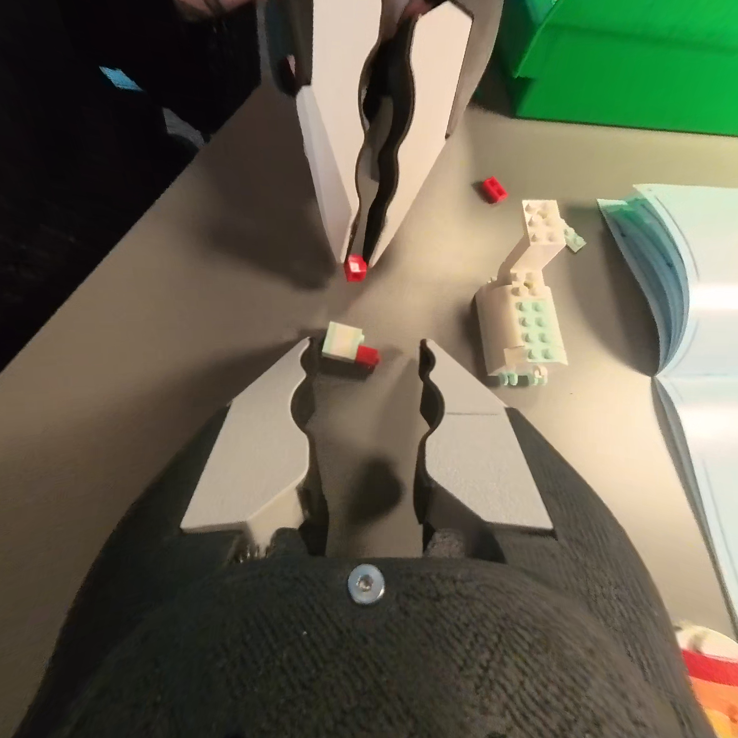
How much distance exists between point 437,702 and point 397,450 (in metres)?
0.107

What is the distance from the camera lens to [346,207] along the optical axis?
0.436 ft

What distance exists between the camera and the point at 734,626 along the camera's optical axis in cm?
14.0

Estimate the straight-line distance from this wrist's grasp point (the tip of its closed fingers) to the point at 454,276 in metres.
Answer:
0.068

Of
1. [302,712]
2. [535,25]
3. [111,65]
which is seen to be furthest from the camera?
[111,65]

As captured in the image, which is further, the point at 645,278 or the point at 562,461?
the point at 645,278

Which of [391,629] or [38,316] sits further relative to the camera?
[38,316]

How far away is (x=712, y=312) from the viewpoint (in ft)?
0.511

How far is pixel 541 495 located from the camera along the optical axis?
0.068 m

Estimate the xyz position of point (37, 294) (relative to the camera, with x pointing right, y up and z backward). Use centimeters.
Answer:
(-17.9, 4.0, -16.7)

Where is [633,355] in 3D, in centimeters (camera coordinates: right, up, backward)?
(14.9, 0.8, -17.5)

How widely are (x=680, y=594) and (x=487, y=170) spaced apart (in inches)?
9.83

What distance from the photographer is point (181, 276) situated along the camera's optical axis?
159 mm

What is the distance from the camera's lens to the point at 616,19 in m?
0.167

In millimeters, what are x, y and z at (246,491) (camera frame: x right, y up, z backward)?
(-27, -27, -69)

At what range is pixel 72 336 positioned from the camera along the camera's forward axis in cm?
14.3

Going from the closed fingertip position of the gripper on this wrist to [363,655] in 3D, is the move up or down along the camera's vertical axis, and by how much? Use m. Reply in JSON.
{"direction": "down", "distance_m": 0.053}

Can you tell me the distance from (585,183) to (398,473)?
230 mm

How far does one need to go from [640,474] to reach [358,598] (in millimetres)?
173

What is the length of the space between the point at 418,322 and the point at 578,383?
9.2 cm

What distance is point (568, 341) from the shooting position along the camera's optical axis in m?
0.173

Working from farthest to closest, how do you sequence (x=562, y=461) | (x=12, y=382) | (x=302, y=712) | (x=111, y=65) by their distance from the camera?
1. (x=111, y=65)
2. (x=12, y=382)
3. (x=562, y=461)
4. (x=302, y=712)

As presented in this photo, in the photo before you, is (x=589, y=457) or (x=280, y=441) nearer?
(x=280, y=441)

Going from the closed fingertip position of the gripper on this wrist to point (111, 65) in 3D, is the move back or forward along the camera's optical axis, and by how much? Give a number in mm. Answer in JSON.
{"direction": "forward", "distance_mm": 86}

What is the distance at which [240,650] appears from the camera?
4.3 cm

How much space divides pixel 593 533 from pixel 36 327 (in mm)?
259

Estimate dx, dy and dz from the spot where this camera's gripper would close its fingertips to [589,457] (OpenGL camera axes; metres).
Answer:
(0.110, -0.058, -0.001)
